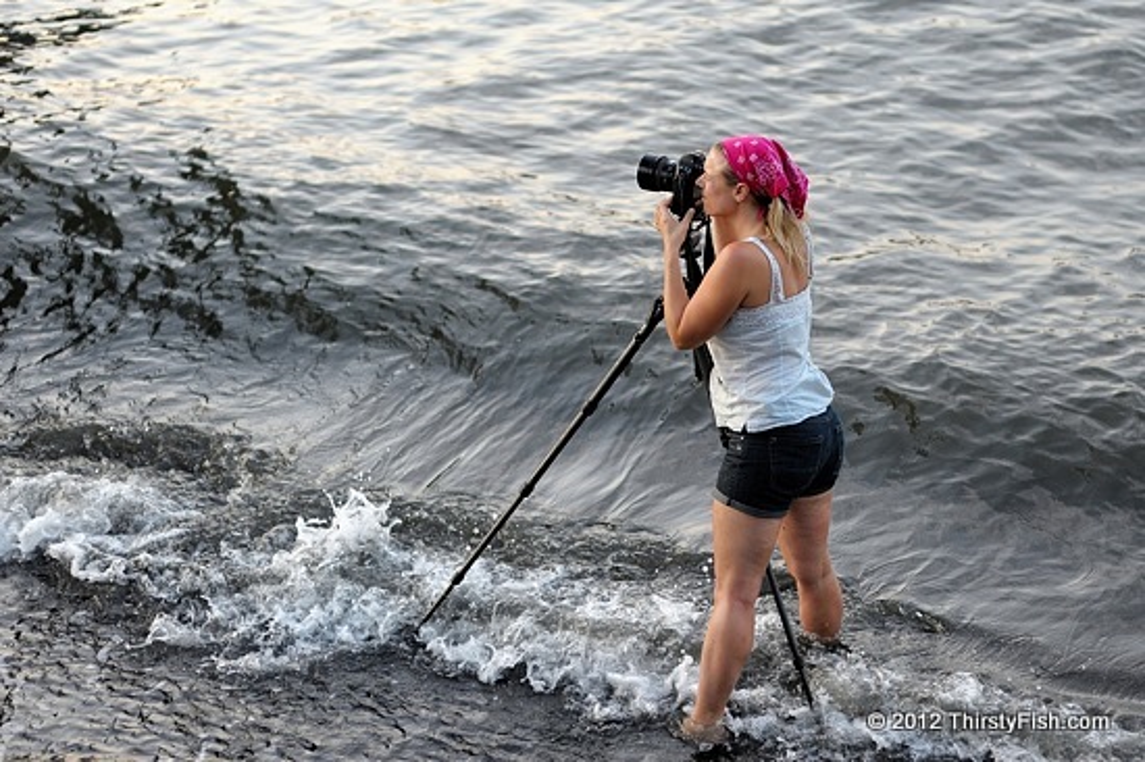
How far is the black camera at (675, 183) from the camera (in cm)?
961.7
